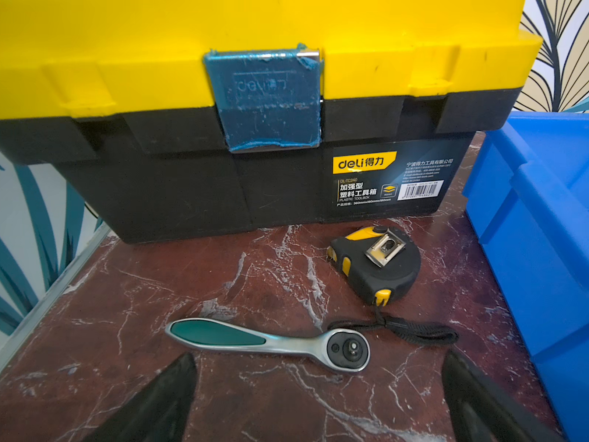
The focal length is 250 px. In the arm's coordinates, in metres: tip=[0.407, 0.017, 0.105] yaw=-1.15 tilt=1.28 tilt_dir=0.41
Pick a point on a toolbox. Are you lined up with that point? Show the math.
Toolbox: at (233, 49)
Going straight down, the gripper lands at: (314, 418)
Offset right in the picture: about -0.048 m
Offset up in the picture: about 0.133 m
Picture right, in the arm's axes = (cos(yaw), sin(yaw)) = (cos(-1.15), sin(-1.15)) = (0.408, -0.913)
Picture up, in the arm's axes = (-sin(yaw), cos(yaw)) = (0.913, 0.408)
Move = offset right * picture right + offset up * picture up = -0.048 * (0.408, -0.913) + 0.133 * (0.913, 0.408) = (0.102, 0.098) m
Goal = tip + move = (0.407, 0.017) + (0.102, 0.098) = (0.509, 0.115) m
Distance to move = sqrt(0.102^2 + 0.098^2) = 0.141 m
Lined up (within 0.02 m)? 0.141 >= 0.02, so no
